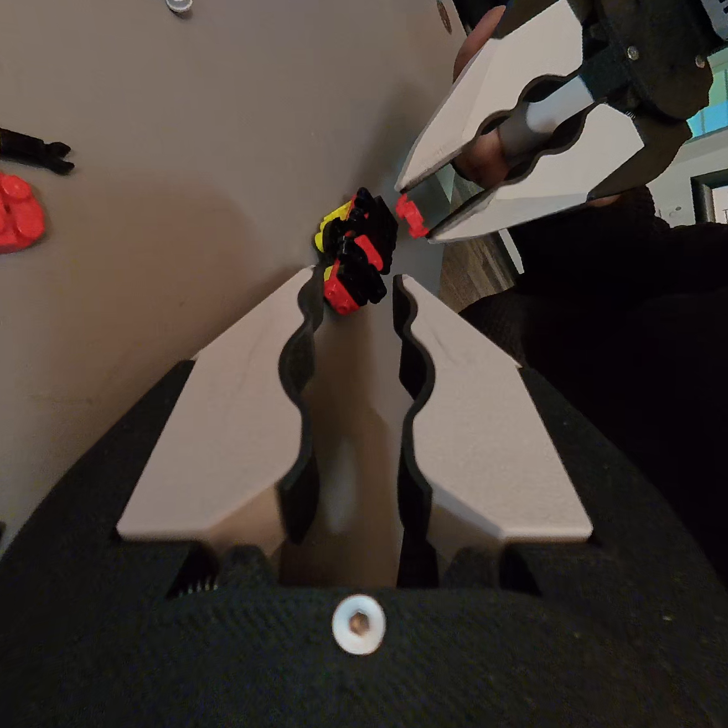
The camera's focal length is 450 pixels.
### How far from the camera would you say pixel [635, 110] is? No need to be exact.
7 in

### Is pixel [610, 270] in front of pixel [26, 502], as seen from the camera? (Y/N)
N

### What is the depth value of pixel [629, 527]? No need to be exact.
3 in

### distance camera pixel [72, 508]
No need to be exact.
3 in

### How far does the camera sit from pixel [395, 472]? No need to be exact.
8 in

